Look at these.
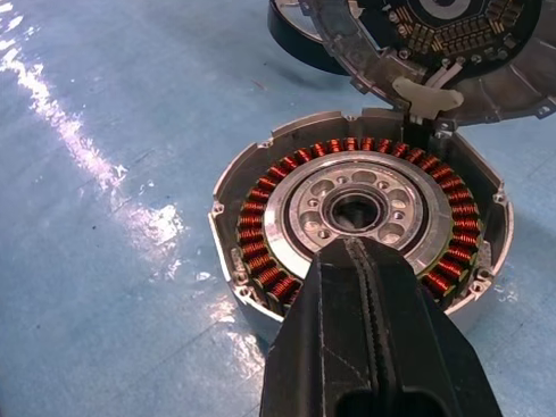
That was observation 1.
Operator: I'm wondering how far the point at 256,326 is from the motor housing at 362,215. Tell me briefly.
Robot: That's roughly 2 inches.
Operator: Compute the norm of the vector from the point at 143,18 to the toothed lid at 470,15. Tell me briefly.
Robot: Roughly 11 inches.
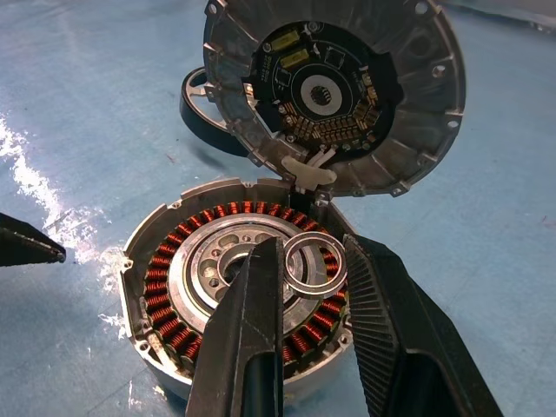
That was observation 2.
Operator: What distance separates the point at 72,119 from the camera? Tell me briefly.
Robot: It's roughly 11 inches from the lens.
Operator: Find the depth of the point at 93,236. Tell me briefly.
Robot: 7 inches, roughly.
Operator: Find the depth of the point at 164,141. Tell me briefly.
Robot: 10 inches from the camera.
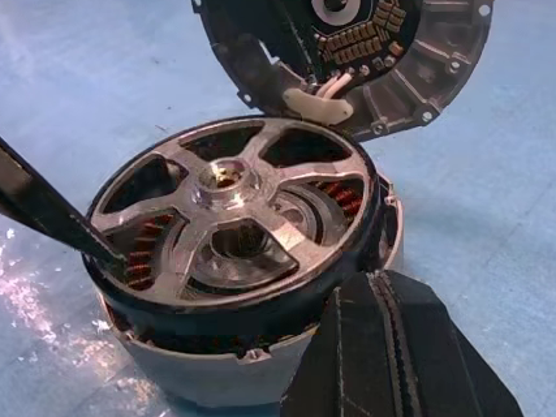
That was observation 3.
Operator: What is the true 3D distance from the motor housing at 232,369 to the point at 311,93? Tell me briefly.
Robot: 4 inches
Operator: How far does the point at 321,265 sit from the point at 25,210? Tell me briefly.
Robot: Looks like 3 inches.
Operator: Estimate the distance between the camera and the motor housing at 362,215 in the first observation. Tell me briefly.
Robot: It's roughly 6 inches from the lens.
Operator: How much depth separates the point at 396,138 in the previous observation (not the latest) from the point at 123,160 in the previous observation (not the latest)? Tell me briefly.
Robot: Depth difference is 4 inches.
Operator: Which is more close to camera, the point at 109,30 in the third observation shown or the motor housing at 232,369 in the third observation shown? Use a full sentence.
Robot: It looks like the motor housing at 232,369 in the third observation shown is nearer.
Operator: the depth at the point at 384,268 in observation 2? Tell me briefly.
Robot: Close to 3 inches.
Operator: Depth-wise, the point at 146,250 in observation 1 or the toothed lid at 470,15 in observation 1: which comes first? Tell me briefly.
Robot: The toothed lid at 470,15 in observation 1 sits closer.
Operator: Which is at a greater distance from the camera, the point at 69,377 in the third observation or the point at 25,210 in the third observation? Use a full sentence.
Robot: The point at 69,377 in the third observation sits farther back.
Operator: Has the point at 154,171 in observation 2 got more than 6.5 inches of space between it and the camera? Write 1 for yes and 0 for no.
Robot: 1
